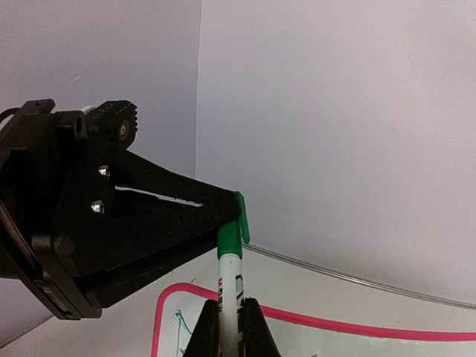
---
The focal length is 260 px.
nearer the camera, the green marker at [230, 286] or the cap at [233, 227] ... The green marker.
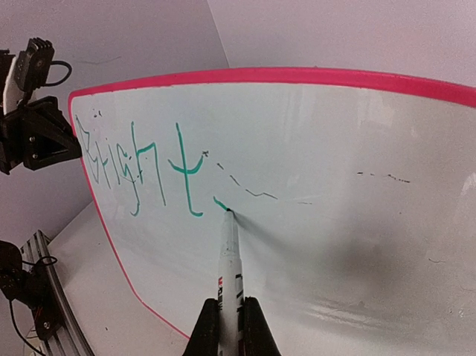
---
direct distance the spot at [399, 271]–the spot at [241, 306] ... 6.6 centimetres.
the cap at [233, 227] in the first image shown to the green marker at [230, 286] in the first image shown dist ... 3.2 centimetres.
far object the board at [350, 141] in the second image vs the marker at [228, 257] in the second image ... The marker.
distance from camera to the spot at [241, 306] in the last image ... 8.3 centimetres.
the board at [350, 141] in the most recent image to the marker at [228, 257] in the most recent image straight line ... 6.7 centimetres.
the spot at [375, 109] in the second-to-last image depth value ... 49.7 centimetres.
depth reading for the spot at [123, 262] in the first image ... 8.6 centimetres.
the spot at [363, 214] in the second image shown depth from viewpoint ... 8.8 centimetres.
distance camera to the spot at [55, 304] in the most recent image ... 36.3 centimetres.
